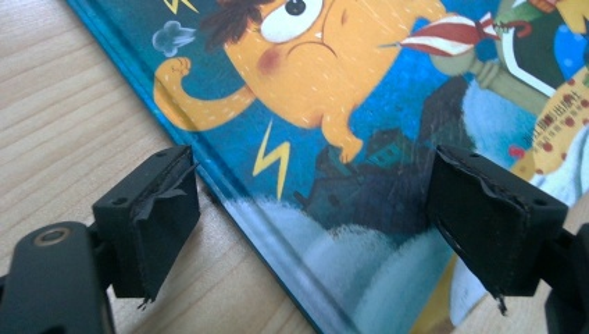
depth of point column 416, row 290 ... 101 millimeters
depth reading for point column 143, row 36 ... 122 millimeters
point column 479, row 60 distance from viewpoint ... 142 millimeters
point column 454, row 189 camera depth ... 87 millimeters
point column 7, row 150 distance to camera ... 104 millimeters
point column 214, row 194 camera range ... 102 millimeters
